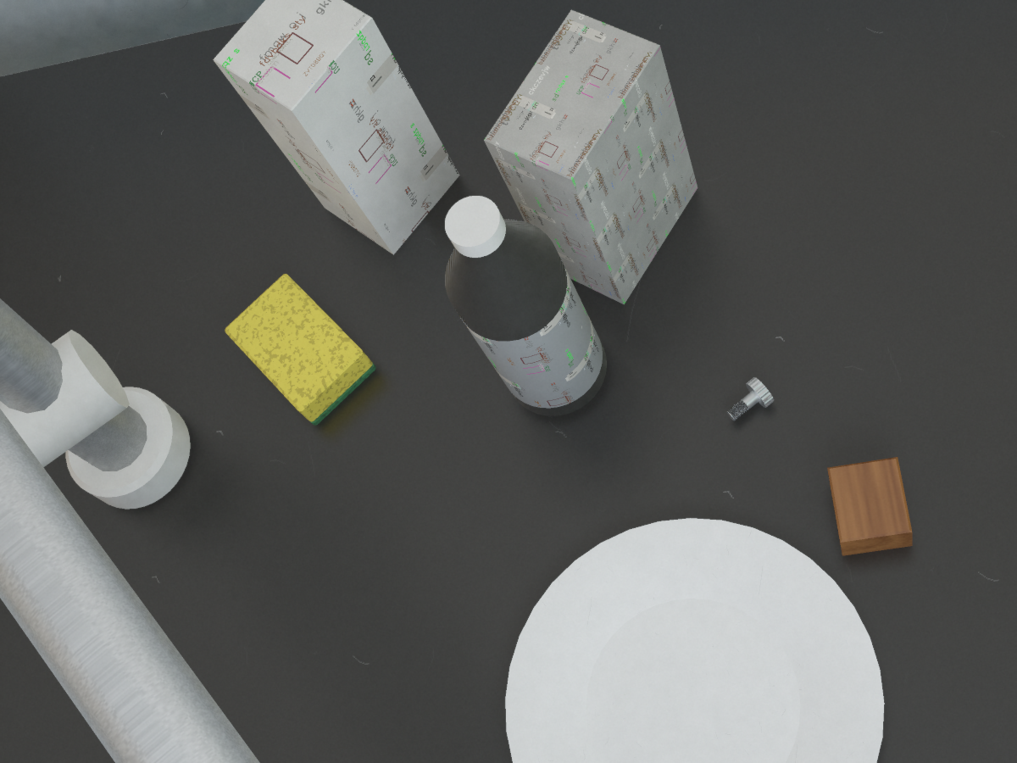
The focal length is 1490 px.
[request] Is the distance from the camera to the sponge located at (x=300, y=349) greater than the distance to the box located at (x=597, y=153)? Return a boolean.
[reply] true
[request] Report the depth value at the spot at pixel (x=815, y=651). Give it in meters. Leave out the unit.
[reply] 0.851
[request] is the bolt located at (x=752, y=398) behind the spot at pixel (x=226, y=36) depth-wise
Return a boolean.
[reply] false
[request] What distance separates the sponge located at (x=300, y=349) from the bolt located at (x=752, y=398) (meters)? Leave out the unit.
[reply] 0.298
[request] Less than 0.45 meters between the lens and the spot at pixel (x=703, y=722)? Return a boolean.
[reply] false
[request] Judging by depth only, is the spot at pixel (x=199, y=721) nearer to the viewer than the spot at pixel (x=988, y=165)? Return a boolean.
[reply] true
